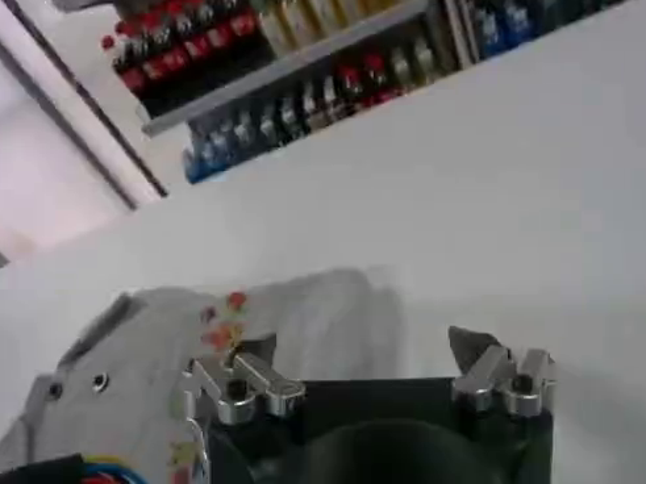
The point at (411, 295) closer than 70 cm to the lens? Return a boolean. true
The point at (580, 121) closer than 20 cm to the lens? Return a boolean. false
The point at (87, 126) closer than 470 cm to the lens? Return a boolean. true
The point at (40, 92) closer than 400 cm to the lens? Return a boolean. true
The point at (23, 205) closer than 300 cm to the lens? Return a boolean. true
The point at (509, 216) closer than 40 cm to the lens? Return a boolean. true
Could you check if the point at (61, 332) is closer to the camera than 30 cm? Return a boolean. false
